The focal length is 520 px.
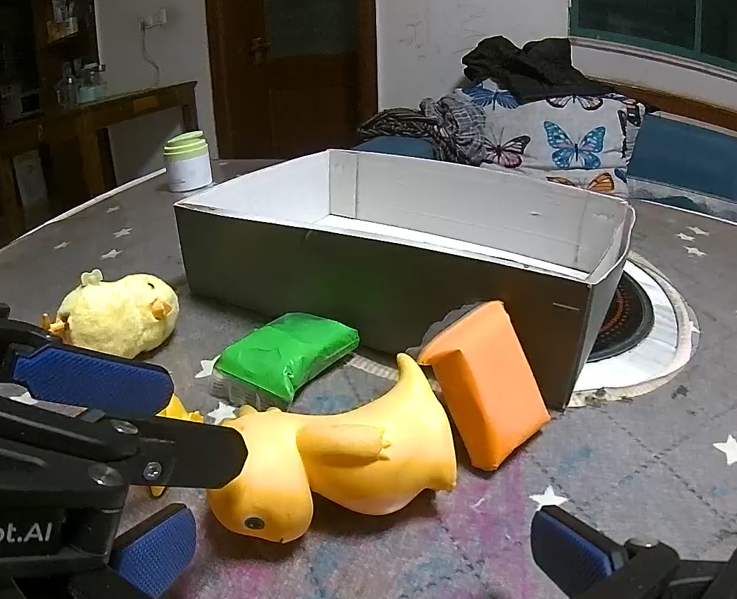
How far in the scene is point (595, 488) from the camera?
200mm

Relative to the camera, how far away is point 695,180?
1639mm

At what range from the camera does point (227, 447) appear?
140 millimetres

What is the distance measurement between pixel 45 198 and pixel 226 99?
7.149 feet

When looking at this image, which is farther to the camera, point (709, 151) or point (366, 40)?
point (366, 40)

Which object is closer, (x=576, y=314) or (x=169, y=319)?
(x=576, y=314)

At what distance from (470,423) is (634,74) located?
98.26 inches

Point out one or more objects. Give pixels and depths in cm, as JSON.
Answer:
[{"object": "box", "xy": [383, 290], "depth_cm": 27.5}, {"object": "rubber duck", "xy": [350, 459], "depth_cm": 16.8}, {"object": "orange block", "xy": [493, 382], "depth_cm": 21.0}]

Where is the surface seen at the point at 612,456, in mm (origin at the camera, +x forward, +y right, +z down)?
(216, 116, 70)

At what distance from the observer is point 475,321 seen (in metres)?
0.22

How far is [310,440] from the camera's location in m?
0.17

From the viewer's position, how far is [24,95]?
11.146 ft

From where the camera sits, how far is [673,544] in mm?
168

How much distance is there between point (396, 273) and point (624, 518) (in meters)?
0.16

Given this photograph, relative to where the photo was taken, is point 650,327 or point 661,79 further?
point 661,79

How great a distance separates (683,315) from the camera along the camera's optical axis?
0.34m

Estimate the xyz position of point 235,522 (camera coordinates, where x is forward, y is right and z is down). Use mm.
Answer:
(164, -47, 76)

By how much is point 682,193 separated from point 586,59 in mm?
887
